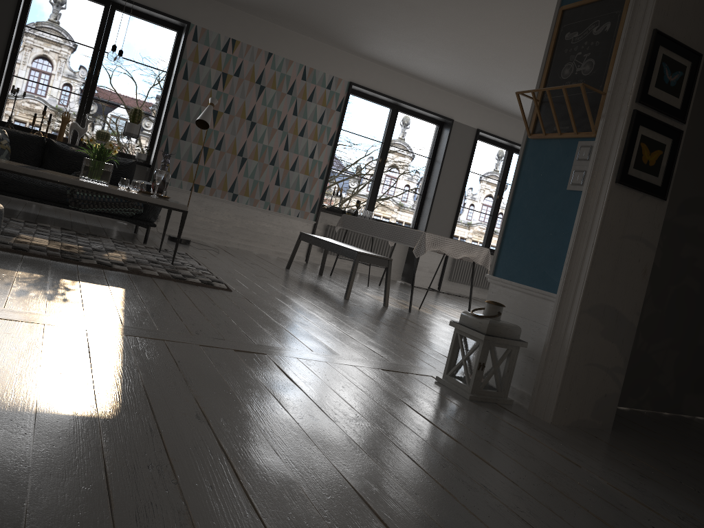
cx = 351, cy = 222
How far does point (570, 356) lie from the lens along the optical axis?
2.87 meters

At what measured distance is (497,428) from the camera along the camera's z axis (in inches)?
101

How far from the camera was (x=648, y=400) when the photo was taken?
382 centimetres

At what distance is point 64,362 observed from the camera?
6.69 feet

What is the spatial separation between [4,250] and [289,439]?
2.77 meters

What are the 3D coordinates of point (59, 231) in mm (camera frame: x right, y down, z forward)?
(-2507, 76, 5213)

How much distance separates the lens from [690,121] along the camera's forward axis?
3712 millimetres

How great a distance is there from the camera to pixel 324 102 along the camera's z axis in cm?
844

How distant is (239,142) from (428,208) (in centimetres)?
310

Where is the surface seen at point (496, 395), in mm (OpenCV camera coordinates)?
(720, 862, 3027)

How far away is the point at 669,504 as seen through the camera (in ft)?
7.02

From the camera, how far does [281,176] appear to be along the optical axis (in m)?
8.28

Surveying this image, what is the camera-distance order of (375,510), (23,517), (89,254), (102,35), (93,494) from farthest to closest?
1. (102,35)
2. (89,254)
3. (375,510)
4. (93,494)
5. (23,517)

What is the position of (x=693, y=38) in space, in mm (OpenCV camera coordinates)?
(1686, -910, 3005)

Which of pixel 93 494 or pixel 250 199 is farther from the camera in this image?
pixel 250 199

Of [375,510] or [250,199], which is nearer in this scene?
[375,510]

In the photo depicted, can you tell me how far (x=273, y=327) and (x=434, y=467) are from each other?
67.7 inches

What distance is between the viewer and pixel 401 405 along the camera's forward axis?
255 cm

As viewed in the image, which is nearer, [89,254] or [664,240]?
[664,240]

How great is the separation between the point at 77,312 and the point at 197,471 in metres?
1.51

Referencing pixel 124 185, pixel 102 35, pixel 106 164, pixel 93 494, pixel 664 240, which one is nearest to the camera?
pixel 93 494

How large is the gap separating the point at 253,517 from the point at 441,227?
8.31 meters

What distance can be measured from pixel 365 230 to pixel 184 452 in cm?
533
